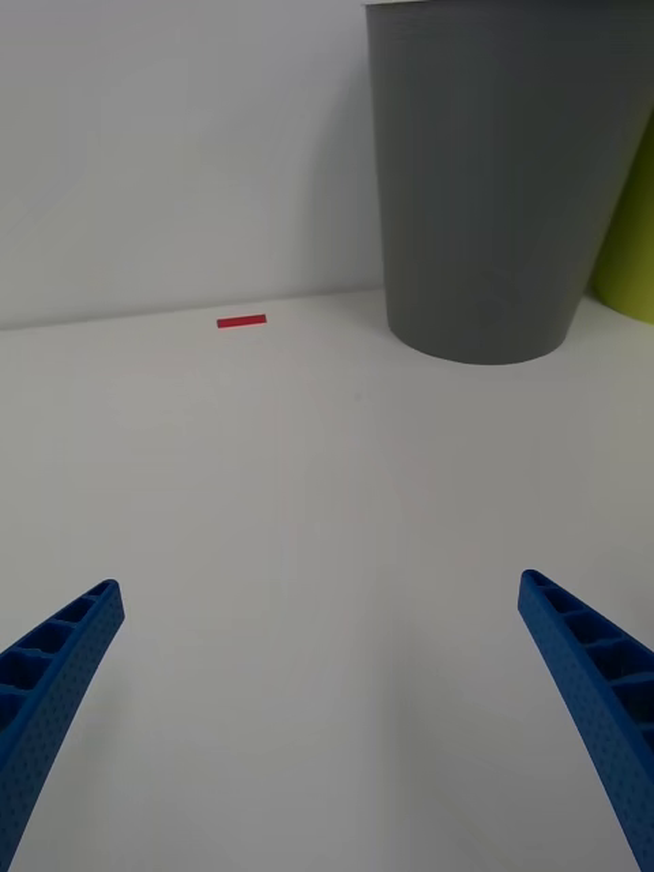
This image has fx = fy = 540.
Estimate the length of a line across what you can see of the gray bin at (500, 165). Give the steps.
Real size ≈ 16.4 cm
Edges: (379, 181), (623, 181)
Size in the image = 623 - 379 = 244 px
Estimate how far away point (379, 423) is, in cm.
36.8
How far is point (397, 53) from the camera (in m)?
0.317
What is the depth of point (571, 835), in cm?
17.9
